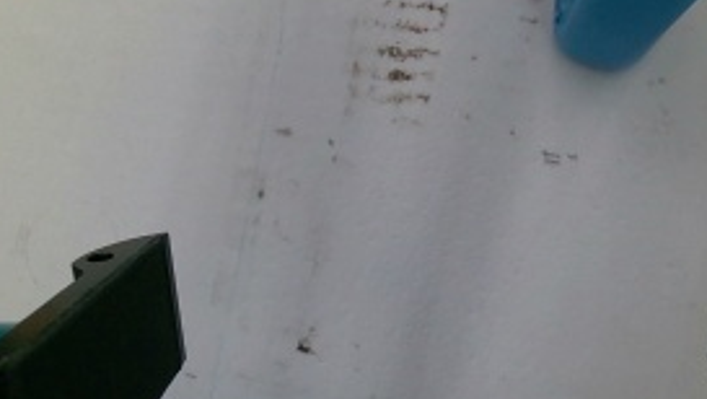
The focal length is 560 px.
Point (700,76) lies at roughly 10 inches from the camera.
The range from the camera to point (405,143) is 10 inches.
The z-distance from the camera to point (322,89) is 11 inches.
Measured in 3D, the distance from point (84,138) to point (405,143) is 6 inches.
As the crow flies, point (669,172) to point (700,76) is 2 inches.
